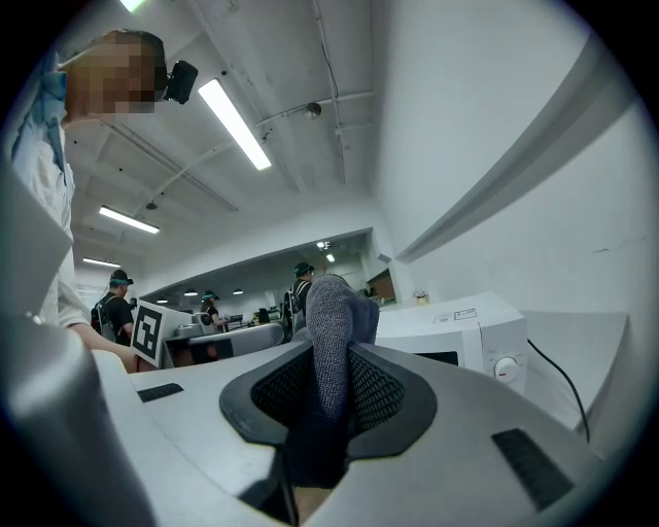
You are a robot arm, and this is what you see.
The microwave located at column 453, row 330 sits 0.21 meters from the camera.
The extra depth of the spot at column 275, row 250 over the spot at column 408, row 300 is 0.55 meters.
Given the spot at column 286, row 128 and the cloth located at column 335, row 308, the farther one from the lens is the spot at column 286, row 128.
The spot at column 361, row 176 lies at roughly 2.69 meters from the camera.
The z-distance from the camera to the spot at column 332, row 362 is 0.09 meters.
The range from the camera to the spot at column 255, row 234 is 2.92 meters.
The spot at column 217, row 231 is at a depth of 3.04 meters.
